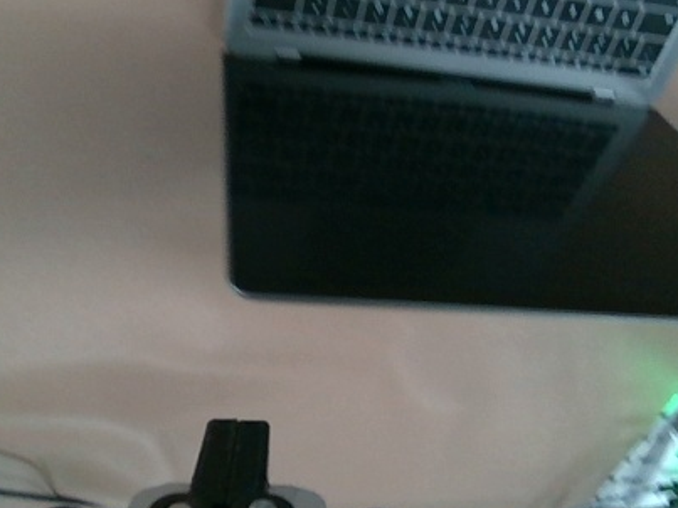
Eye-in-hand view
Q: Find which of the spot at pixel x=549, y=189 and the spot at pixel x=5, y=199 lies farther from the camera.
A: The spot at pixel x=5, y=199.
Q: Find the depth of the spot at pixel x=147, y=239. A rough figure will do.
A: ~47 cm.
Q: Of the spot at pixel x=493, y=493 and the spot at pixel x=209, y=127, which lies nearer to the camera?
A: The spot at pixel x=209, y=127.
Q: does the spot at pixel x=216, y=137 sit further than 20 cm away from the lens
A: Yes.
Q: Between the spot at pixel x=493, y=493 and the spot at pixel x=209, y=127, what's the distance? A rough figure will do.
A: ~55 cm.
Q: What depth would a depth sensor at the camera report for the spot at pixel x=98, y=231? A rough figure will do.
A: ~45 cm.
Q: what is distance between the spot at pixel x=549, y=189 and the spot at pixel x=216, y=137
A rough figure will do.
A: ~21 cm.
